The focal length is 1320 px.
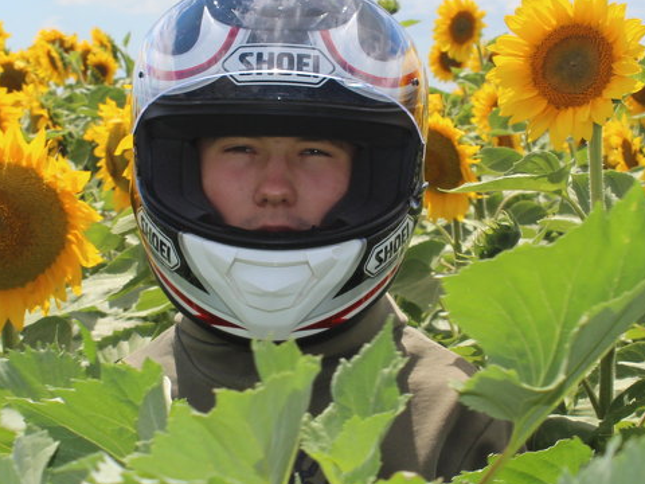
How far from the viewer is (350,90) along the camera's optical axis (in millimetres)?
3195

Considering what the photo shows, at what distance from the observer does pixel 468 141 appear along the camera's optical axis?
19.8ft

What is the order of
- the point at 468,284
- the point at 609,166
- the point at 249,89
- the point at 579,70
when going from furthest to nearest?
the point at 609,166 > the point at 579,70 > the point at 249,89 > the point at 468,284

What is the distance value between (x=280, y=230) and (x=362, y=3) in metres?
0.64

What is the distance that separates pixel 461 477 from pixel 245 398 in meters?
0.39

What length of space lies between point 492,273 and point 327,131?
2435 mm

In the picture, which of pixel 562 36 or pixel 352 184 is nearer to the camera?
pixel 352 184

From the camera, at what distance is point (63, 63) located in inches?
498

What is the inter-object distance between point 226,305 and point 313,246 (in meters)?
0.26

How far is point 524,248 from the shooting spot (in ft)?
2.73

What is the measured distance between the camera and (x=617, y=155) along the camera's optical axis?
7076 millimetres

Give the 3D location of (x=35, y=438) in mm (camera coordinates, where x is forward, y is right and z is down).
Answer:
(878, -190, 130)

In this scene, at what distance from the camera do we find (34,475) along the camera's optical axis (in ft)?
2.79

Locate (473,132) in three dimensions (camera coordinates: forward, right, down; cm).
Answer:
(863, 99, -72)

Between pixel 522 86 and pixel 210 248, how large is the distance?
1.87 meters

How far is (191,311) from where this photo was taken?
3334 millimetres

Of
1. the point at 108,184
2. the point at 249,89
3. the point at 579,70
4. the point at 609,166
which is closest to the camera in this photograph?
the point at 249,89

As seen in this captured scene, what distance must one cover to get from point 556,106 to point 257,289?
1818 millimetres

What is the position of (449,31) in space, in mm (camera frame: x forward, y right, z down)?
(11398, 1103, -1827)

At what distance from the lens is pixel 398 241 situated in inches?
132

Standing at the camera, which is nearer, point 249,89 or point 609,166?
point 249,89

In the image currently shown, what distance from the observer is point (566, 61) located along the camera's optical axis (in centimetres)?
457

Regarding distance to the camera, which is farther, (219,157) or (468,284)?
(219,157)
